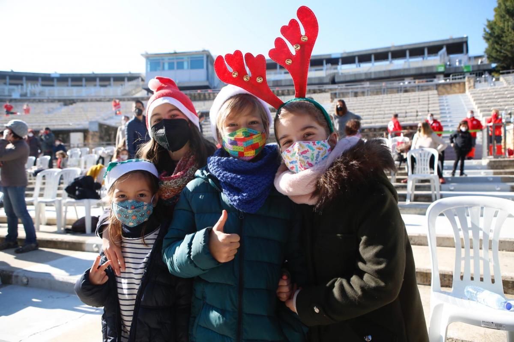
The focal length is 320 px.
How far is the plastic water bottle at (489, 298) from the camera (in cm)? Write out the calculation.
Opposite edges: (464, 290), (513, 307)
True span ≈ 30.4 cm
Span in the image = √((513 - 464)² + (307 - 290)²) = 52 px
Depth = focal length × true span / span in the image = 320 × 30.4 / 52 = 187.1 cm
